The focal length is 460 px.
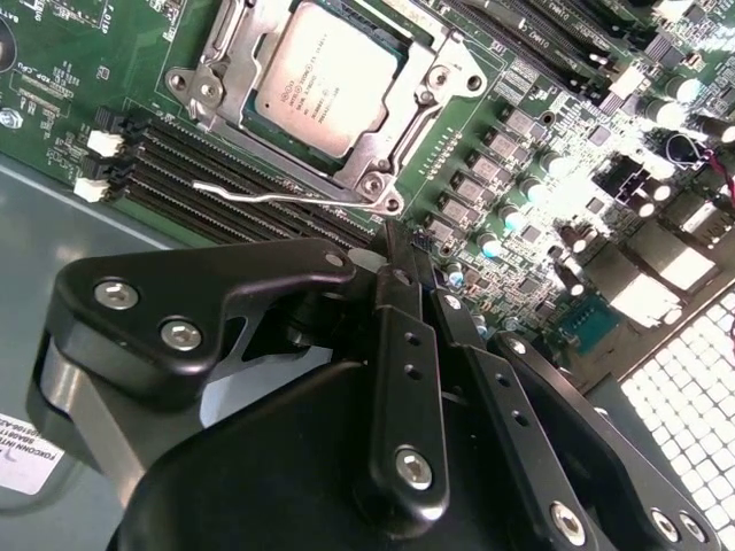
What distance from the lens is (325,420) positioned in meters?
0.07

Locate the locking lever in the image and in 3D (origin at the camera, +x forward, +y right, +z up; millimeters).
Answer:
[270, 195], at (187, -39, 32)

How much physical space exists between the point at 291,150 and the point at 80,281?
119 millimetres

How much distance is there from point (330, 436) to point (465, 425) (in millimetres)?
28

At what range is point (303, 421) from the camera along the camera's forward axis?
0.07m

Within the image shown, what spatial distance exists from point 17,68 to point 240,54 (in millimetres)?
86

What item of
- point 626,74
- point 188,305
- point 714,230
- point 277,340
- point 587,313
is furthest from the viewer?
point 587,313

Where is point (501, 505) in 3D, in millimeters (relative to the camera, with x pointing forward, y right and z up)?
(70, 21, -36)

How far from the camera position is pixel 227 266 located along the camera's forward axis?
92 mm

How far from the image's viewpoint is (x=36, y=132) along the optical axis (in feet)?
0.58

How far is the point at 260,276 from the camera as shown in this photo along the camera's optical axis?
9.3 cm

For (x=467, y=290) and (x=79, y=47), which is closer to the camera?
(x=79, y=47)

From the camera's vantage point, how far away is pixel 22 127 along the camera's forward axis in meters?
0.18

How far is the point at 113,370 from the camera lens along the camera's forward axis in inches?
2.67

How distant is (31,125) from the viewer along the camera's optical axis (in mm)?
177

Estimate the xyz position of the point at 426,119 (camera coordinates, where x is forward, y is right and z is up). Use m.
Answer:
(0.170, 0.023, 0.057)

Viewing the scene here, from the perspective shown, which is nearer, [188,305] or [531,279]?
[188,305]

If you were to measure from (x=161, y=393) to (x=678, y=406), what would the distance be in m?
0.18
